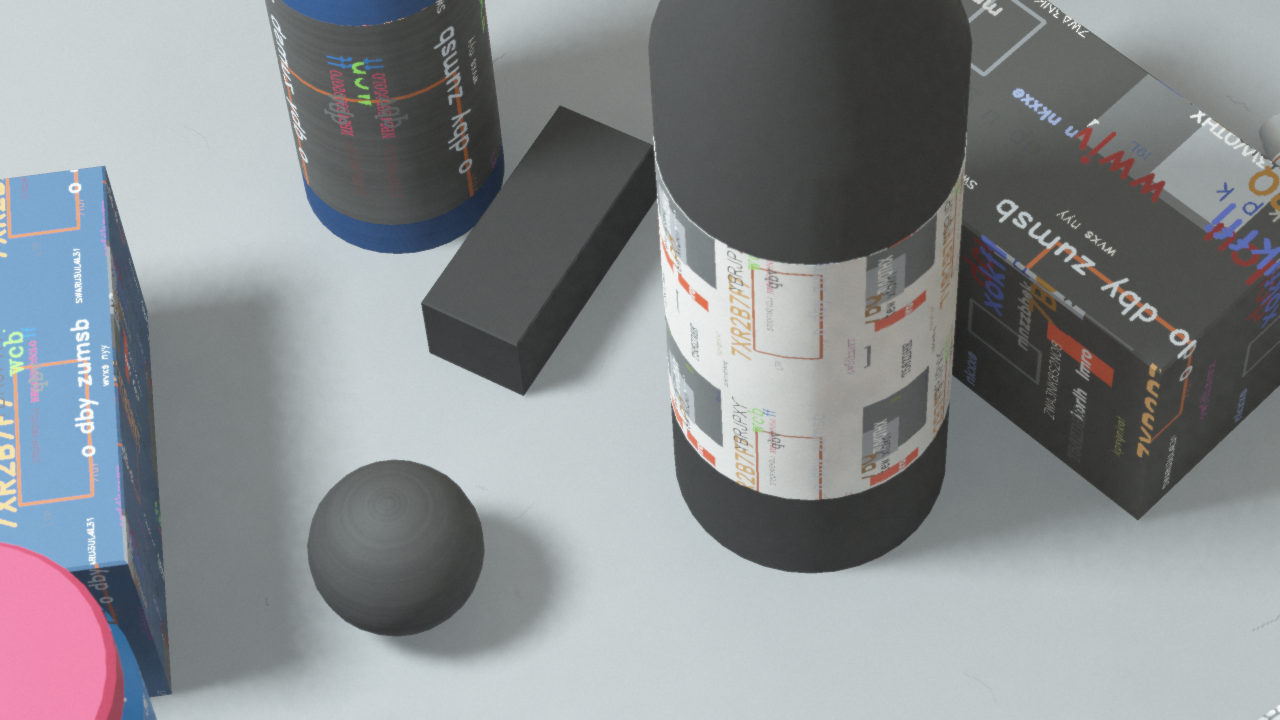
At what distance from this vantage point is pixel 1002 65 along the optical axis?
0.949 metres

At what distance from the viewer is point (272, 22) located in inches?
37.47

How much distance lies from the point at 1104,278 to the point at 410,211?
0.208 meters

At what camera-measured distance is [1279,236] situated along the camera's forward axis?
3.001 feet

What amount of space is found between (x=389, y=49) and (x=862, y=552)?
0.187 m

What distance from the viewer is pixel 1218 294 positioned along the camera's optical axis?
2.971ft

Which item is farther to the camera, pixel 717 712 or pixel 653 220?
pixel 653 220

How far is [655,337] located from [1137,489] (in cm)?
14.7

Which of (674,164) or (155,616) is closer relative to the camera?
(674,164)

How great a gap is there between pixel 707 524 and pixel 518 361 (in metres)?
0.071

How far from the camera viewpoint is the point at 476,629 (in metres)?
0.948

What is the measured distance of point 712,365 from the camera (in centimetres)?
88.2

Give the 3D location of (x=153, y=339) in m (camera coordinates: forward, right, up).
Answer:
(1.003, -0.140, 0.006)

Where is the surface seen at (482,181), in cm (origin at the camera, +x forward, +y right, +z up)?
(100.8, -4.6, 5.2)

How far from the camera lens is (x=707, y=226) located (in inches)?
32.67

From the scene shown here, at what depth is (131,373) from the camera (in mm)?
945

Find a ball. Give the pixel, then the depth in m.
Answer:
(395, 548), 0.911 m

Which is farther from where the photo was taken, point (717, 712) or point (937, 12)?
point (717, 712)
